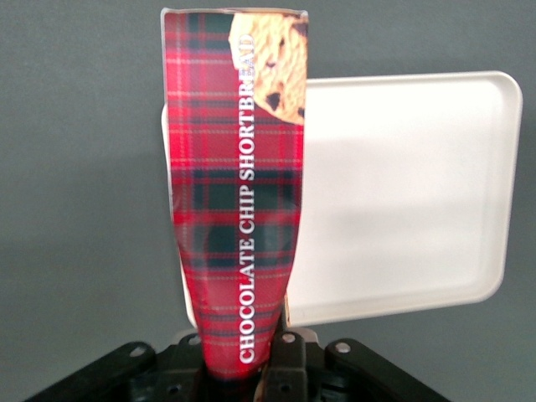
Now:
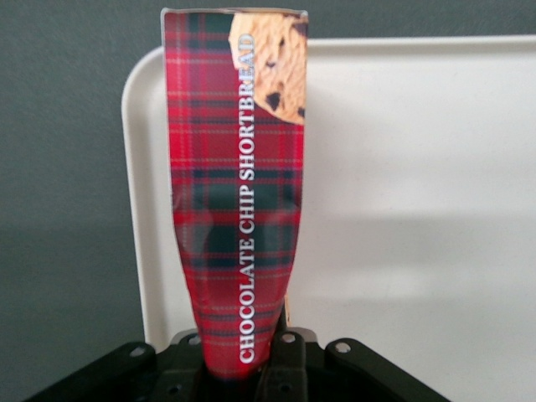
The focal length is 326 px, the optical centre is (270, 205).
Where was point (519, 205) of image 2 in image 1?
[382, 162]
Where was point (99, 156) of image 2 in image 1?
[140, 144]
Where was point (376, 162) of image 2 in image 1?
hidden
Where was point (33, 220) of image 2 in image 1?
[102, 184]
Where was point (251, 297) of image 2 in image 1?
moved
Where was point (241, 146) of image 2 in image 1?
moved
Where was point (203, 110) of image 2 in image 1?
moved
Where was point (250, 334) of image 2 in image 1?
moved
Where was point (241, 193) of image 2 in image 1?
moved
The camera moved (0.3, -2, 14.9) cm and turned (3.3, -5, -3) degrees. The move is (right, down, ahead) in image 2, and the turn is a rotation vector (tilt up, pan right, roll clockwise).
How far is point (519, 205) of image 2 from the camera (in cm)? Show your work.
Match in image 1: (382, 162)
Lens distortion: small
With the camera's turn undone = (382, 162) rotated by (-3.3, 5, 3) degrees = (416, 187)
Parallax in x = 416 - 519 = -103 px
Pixels from centre = 416 - 270 = 146 px
Depth = (focal length · move right - pixels from centre · move ahead) / parallax = (326 · 0.3 - 146 · 14.9) / (-103) = (97.8 - 2175.4) / (-103) = -2077.6 / (-103) = 20.2 cm
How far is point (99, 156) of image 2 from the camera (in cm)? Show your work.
Match in image 1: (140, 144)
Lens distortion: small
With the camera's turn undone = (140, 144) rotated by (-3.3, 5, 3) degrees = (176, 159)
Parallax in x = 176 - 99 = 77 px
Pixels from centre = 176 - 270 = -94 px
Depth = (focal length · move right - pixels from centre · move ahead) / parallax = (326 · 0.3 - (-94) · 14.9) / 77 = (97.8 - (-1400.6)) / 77 = 1498.4 / 77 = 19.5 cm
